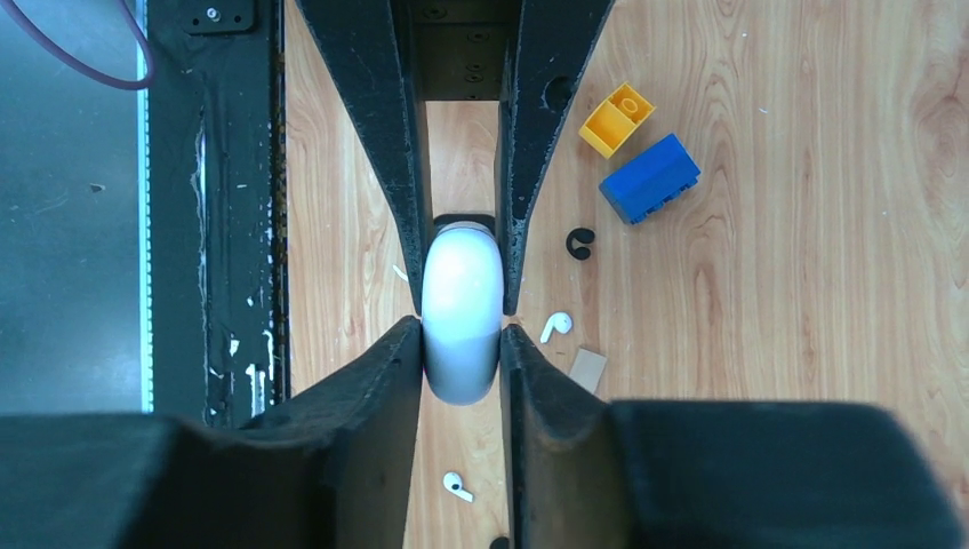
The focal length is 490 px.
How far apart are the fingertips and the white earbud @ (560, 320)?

0.272 m

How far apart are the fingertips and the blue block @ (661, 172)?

0.286 m

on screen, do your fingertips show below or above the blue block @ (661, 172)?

below

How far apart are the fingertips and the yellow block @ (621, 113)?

0.273 m

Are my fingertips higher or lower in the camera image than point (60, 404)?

higher

